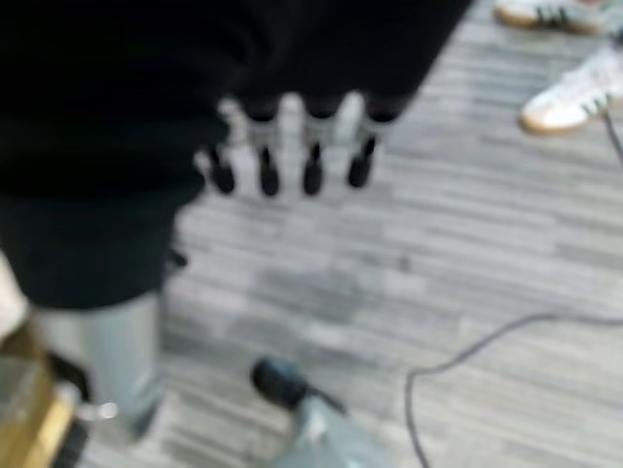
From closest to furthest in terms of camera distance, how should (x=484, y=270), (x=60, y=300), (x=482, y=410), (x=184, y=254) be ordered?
1. (x=60, y=300)
2. (x=482, y=410)
3. (x=484, y=270)
4. (x=184, y=254)

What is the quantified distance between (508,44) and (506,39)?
2.1 cm

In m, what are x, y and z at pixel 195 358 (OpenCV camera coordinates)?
(-0.211, 0.228, 0.640)

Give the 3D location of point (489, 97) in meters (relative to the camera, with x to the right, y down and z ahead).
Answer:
(0.501, -0.392, 0.802)

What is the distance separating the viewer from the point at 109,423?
0.20m

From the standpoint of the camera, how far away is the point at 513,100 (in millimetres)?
792

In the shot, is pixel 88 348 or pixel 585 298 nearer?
pixel 88 348

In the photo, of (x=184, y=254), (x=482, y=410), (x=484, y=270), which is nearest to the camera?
(x=482, y=410)

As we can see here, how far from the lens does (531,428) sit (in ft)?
1.72

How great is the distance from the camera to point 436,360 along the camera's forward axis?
0.59 meters

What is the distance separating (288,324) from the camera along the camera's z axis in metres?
0.64

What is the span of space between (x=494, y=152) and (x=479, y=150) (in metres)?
0.03

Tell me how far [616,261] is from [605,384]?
250mm

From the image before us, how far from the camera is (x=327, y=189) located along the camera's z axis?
75.2 centimetres

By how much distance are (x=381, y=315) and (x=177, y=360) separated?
432 mm

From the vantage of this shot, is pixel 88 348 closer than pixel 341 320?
Yes

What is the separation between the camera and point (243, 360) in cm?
62.7

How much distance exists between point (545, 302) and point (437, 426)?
1.057 feet

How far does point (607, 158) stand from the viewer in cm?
70.4

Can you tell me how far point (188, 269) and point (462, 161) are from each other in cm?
70.2

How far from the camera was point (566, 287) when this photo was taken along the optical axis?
0.61 metres

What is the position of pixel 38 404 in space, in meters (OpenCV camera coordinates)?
(-0.471, 0.283, 0.557)

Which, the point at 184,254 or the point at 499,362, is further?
the point at 184,254
